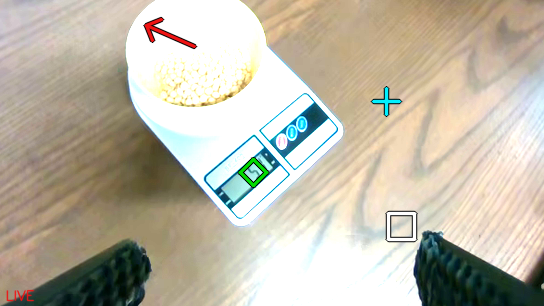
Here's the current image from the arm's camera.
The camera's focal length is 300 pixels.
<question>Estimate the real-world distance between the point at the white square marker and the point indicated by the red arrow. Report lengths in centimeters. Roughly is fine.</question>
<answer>~32 cm.</answer>
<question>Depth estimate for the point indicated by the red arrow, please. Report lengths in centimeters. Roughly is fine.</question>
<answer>~27 cm.</answer>
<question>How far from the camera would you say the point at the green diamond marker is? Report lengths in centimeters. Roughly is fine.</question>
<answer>~30 cm.</answer>
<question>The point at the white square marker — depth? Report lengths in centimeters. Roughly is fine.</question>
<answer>~31 cm.</answer>
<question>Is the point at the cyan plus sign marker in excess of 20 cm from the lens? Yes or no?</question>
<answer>Yes.</answer>
